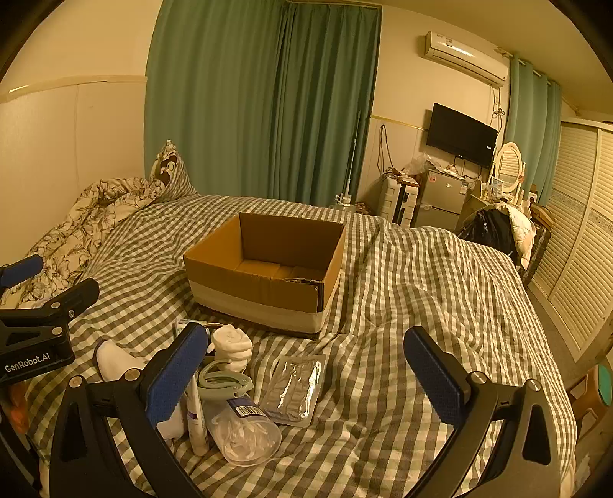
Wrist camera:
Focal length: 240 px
What's the depth to the white figurine at (232, 347)?
A. 25.7 cm
B. 13.1 cm
Answer: A.
Distance of the pale green clip at (222, 381) from the lens?
A. 21.4 cm
B. 14.4 cm
Answer: A.
What's the depth to the surface at (133, 363)?
A. 45.5 cm
B. 18.6 cm
C. 29.1 cm
Answer: B.
Given 60 cm, is the foil packet at (295, 387) nearer the camera than that?
A. No
B. Yes
Answer: B.
Distance of the white tube at (197, 421) from the lens?
A. 9.0 cm
B. 16.8 cm
Answer: B.
Guess how far the surface at (388, 326) is from the lens.
A. 65.6 cm
B. 32.2 cm
Answer: B.
Tell me the distance from the camera to the surface at (356, 443).
A. 16.5 cm
B. 7.7 cm
C. 1.6 cm
D. 3.5 cm
Answer: A.
The surface at (233, 69) or the surface at (282, 282), which one's closer?
A. the surface at (282, 282)
B. the surface at (233, 69)
Answer: A.
